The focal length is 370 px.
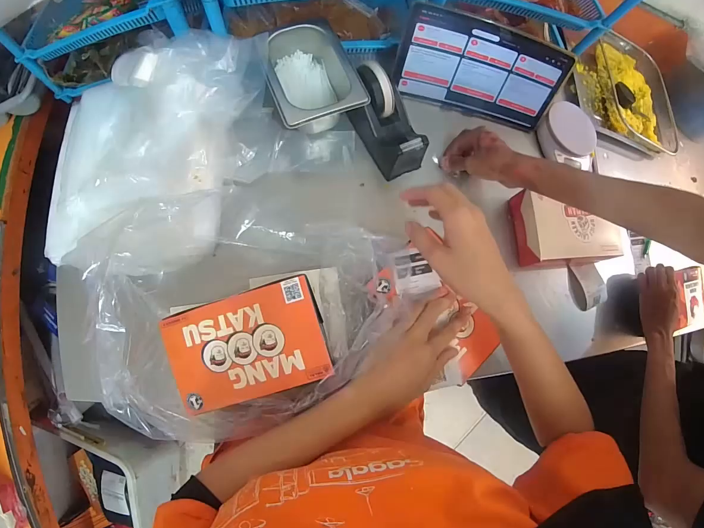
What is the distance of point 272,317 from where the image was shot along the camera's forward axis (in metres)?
0.365

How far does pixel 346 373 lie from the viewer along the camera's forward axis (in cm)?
36.2

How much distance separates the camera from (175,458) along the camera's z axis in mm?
955

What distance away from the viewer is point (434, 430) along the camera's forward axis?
1273 millimetres

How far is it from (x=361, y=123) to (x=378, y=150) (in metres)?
0.046

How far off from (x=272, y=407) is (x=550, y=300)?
42.2 centimetres

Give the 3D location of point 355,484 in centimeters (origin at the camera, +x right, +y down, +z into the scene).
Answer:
(0.0, 16.3, 23.8)

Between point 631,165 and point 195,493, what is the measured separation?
2.863ft

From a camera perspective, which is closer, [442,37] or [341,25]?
[442,37]

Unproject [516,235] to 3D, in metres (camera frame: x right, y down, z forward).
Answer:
(0.243, -0.047, 0.506)

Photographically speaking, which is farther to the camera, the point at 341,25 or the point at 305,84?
the point at 341,25

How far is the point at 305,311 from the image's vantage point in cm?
36.9

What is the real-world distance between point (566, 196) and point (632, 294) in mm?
303

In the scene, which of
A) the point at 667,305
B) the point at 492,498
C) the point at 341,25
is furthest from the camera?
the point at 341,25

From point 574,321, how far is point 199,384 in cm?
53.4

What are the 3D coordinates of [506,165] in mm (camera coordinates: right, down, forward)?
(189, -126, 416)

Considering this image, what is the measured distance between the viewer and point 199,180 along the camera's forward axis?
425 mm

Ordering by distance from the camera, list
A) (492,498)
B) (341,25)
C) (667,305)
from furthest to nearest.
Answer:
1. (341,25)
2. (667,305)
3. (492,498)

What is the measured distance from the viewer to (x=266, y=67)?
1.388 ft

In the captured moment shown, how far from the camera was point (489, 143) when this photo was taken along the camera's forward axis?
433 mm

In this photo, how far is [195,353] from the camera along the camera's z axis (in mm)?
353

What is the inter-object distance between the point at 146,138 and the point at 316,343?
35.8 centimetres
